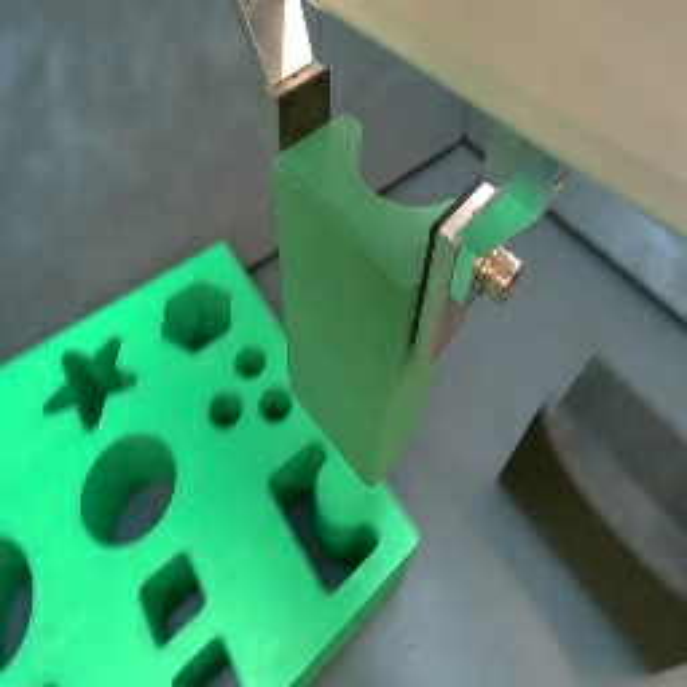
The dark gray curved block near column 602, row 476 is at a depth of 0.30 m.
